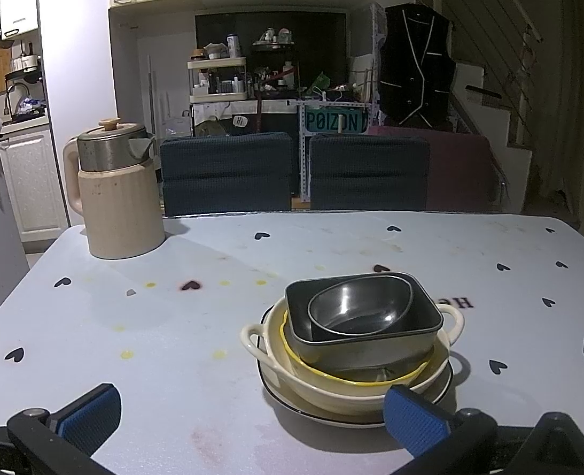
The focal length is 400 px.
Tell me how far into the scene the steel lid seen at x=103, y=151 sits, measured from the camera. (in metres) Reply in plain English. By my estimate, the steel lid seen at x=103, y=151 is 0.56 m from the camera.
Which of the dark square bowl seen at x=366, y=344 and the surface at x=154, y=32 is the camera farther from? Reply in plain English. Of the dark square bowl seen at x=366, y=344 and the surface at x=154, y=32, the one farther from the camera is the surface at x=154, y=32.
How far away does the cream two-handled bowl seen at x=333, y=403 sit from the point where this was shot? (in metres) Reply in plain English. The camera's distance to the cream two-handled bowl seen at x=333, y=403 comes out to 0.30 m.
Could you figure out which of the small steel bowl seen at x=358, y=308 and the surface at x=60, y=182 is farther away? Reply in plain English. Of the small steel bowl seen at x=358, y=308 and the surface at x=60, y=182, the one sitting further away is the surface at x=60, y=182.
Find the distance between the surface at x=251, y=102 and the camera. (in metres) Reply in plain English. From where the picture was taken, the surface at x=251, y=102 is about 2.20 m away.
Work out which of the surface at x=557, y=69 and the surface at x=111, y=246 is closer to the camera. Reply in plain English. The nearer to the camera, of the surface at x=557, y=69 and the surface at x=111, y=246, is the surface at x=111, y=246.
From the camera, how far is the surface at x=474, y=122? (in metres) Reply in plain English. From the lens, the surface at x=474, y=122 is about 2.24 m away.
